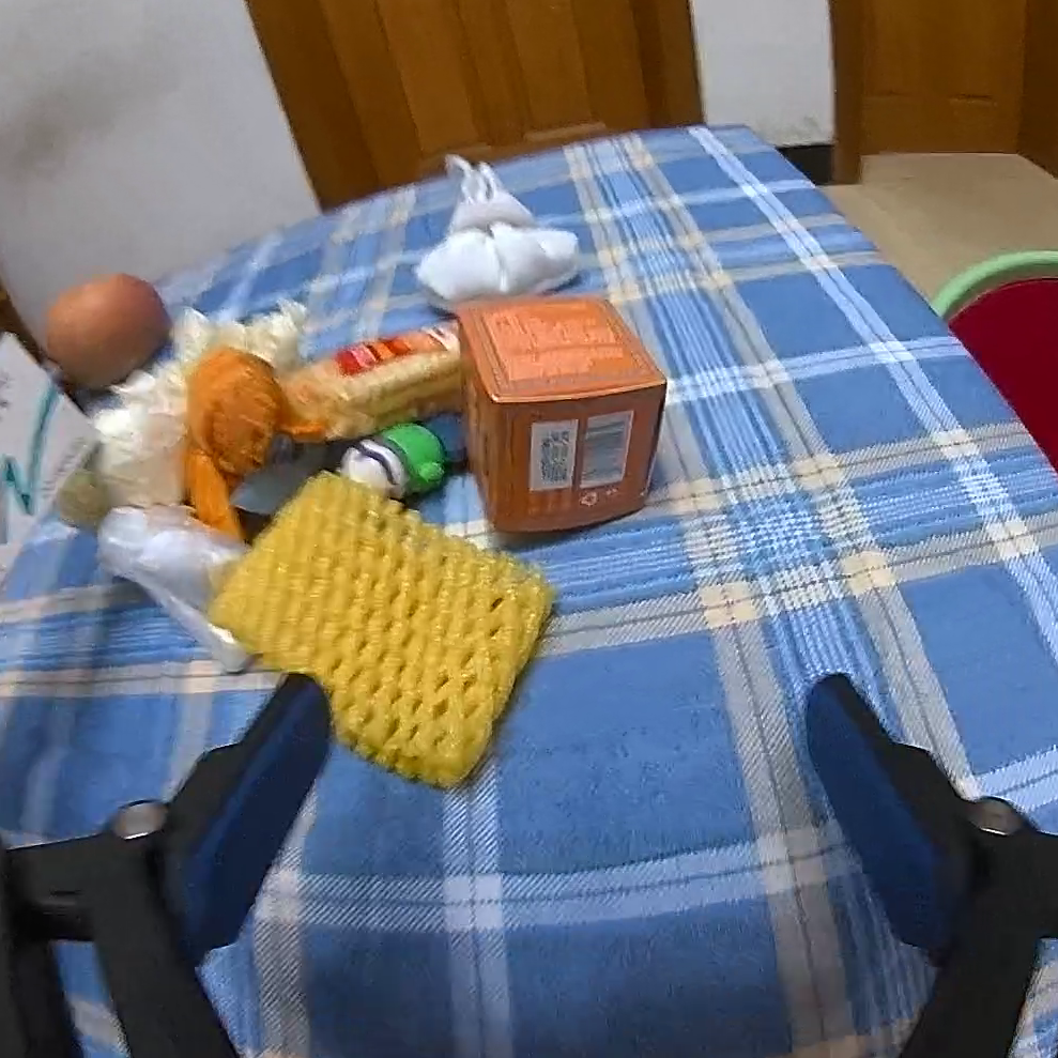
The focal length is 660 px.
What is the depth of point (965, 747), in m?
0.122
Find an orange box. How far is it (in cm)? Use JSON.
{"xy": [562, 389], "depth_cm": 15.1}
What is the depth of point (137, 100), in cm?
111.5
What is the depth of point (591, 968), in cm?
10.8
